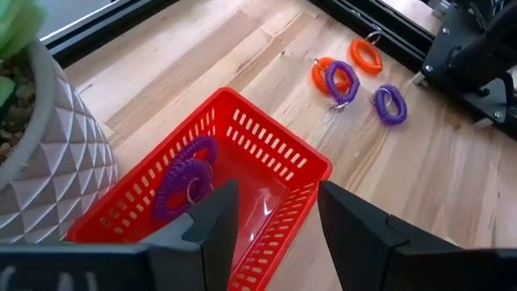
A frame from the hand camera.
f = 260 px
With the gripper as reference, the white faceted planter at (x=44, y=153) sits to the left.
